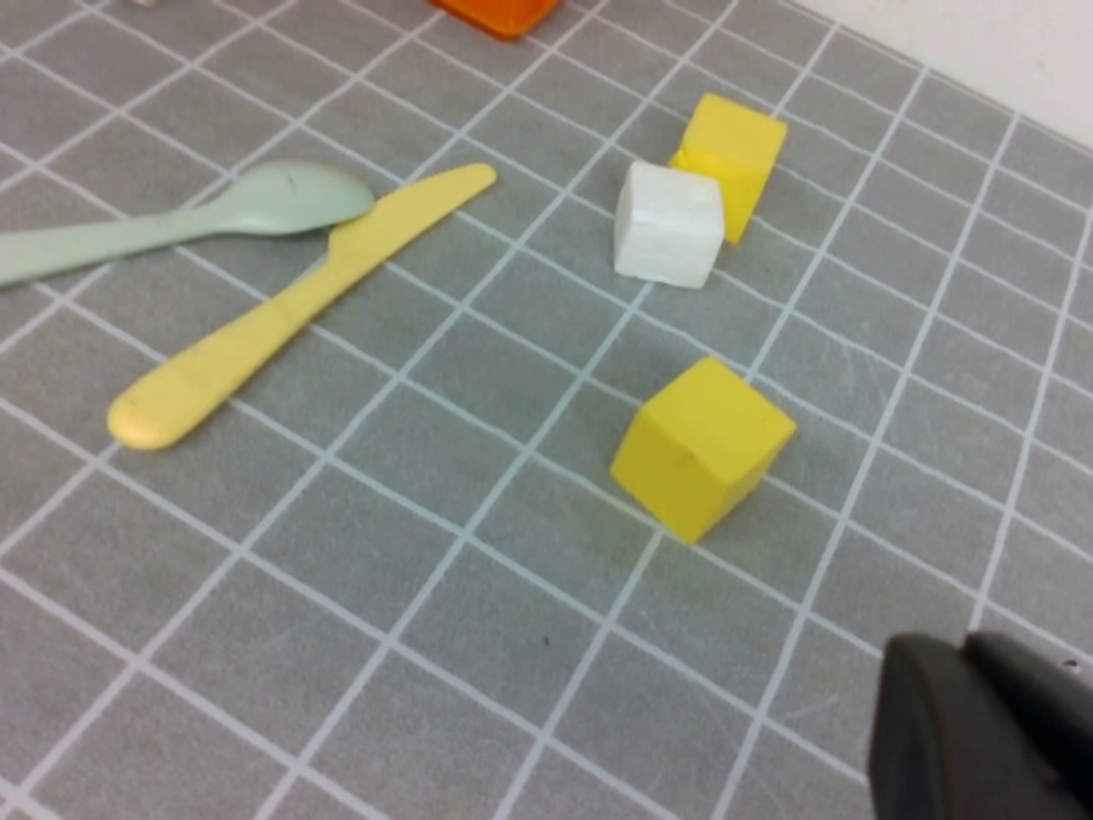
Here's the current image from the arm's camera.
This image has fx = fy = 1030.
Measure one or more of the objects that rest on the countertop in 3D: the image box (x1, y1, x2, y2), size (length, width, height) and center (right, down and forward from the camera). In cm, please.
1. yellow cube: [611, 357, 796, 545], [3.8, 3.5, 3.6], [4.7, 1.5, 31.7] cm

